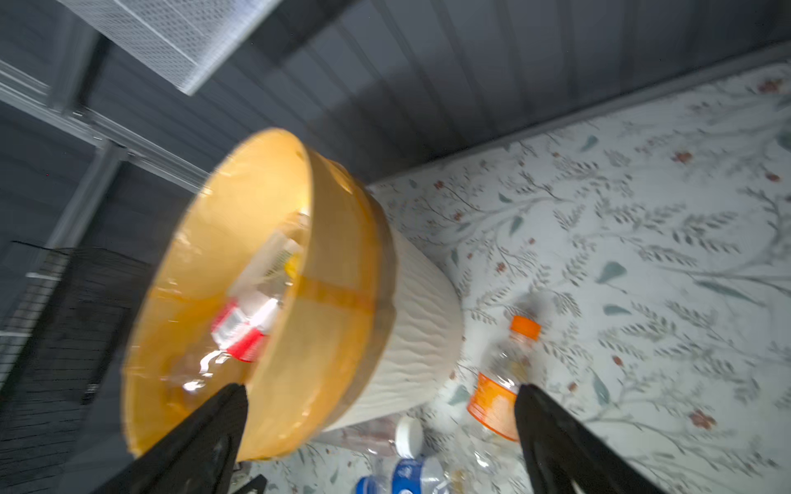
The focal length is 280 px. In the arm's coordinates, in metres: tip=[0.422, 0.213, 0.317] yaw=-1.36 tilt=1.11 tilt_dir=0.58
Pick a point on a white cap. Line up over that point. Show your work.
White cap: pixel (408, 429)
Going straight down, the gripper lands at: (539, 406)
Offset right in the image ≈ -0.142 m
Offset up in the image ≈ -0.021 m
Image right, in the arm's axes = (cos(yaw), sin(yaw)) = (cos(-1.36), sin(-1.36)) = (0.209, -0.978)
Image up, in the arm's axes = (-sin(yaw), cos(yaw)) = (0.978, 0.209)
Move = offset right * image right + offset up * image up = -0.142 * (0.209, -0.978) + (-0.021) * (0.978, 0.209) = (-0.050, 0.134) m
New position = tip + move = (0.422, 0.213) + (-0.050, 0.134) = (0.372, 0.347) m
Distance to move = sqrt((-0.050)^2 + 0.134^2) = 0.143 m
Lined up before moving (within 0.02 m)? 0.143 >= 0.02, so no
